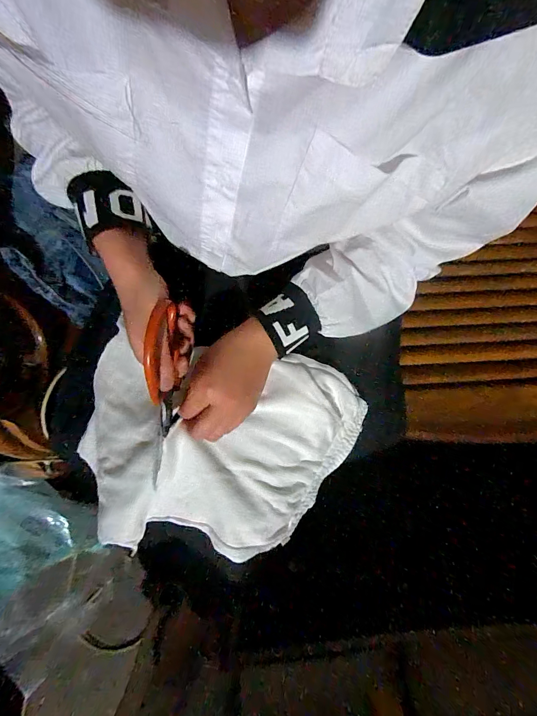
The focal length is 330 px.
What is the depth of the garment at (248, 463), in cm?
42.1
